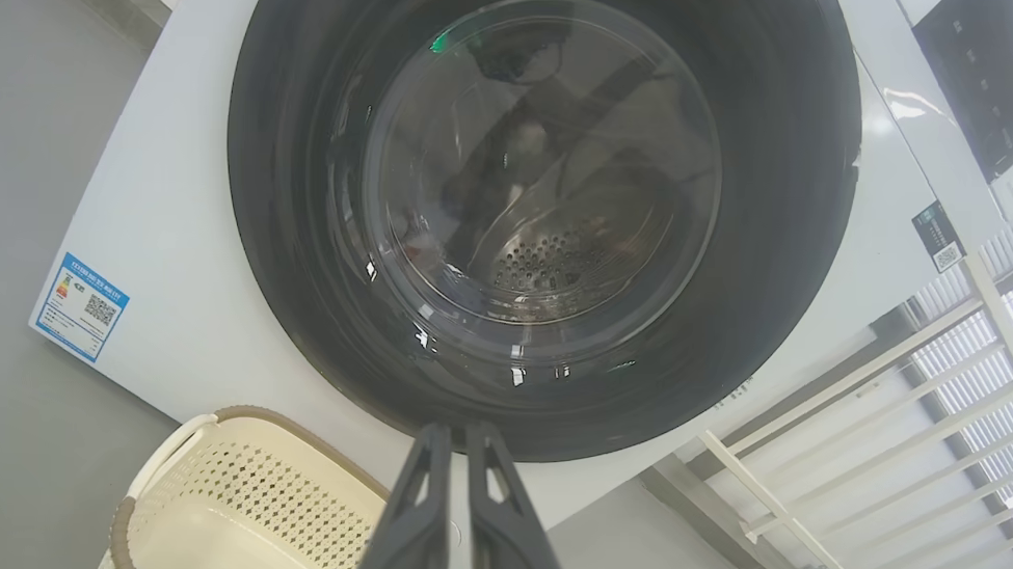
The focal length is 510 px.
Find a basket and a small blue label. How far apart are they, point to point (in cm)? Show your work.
Basket: pixel (248, 510), depth ~ 54.5 cm
Small blue label: pixel (86, 302), depth ~ 48.1 cm
Gap in the image plane ~ 25.8 cm
Depth gap = 54.5 - 48.1 = 6.4 cm
Total distance = sqrt(gap in the image plane**2 + depth gap**2) = sqrt(25.8**2 + 6.4**2) = 26.6 cm
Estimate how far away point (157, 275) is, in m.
0.46
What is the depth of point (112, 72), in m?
0.89
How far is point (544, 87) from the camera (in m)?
0.38
